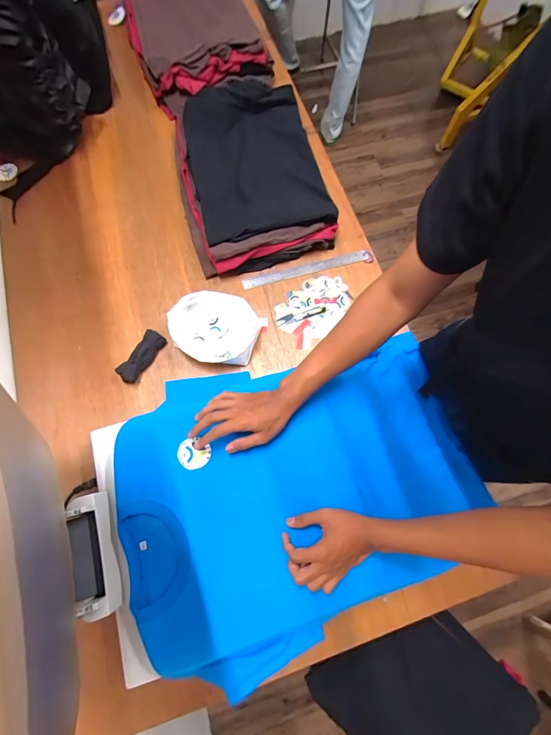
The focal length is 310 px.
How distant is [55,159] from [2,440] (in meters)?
0.850

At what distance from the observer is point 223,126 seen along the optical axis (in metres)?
0.882

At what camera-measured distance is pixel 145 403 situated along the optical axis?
2.258ft

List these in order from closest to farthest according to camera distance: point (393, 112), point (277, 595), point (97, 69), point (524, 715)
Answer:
point (277, 595) < point (524, 715) < point (97, 69) < point (393, 112)

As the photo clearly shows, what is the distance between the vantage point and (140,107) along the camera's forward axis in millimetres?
1006

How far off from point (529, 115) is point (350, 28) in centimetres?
220.7

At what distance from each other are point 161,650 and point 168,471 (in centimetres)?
26.2

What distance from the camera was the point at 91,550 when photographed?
50.5cm

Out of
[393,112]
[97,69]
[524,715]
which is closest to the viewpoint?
[524,715]

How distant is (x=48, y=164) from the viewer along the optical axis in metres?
0.923

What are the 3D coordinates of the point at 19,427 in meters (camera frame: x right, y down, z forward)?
(-0.367, 0.092, 0.454)

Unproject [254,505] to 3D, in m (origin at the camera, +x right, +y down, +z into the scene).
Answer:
(-0.036, 0.255, 0.539)

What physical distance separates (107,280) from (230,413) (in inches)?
20.49

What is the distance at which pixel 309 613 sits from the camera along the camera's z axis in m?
0.465

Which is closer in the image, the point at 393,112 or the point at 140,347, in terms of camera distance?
the point at 140,347

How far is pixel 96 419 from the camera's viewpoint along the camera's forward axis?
67.8 cm

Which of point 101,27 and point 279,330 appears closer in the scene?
point 279,330

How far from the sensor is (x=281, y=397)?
52.3 centimetres

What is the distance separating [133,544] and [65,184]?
2.982ft

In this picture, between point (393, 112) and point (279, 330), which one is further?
point (393, 112)

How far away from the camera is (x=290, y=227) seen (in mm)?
758

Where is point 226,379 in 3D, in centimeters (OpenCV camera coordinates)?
(-10.3, 3.4, 67.3)

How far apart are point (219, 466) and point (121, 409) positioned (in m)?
0.287
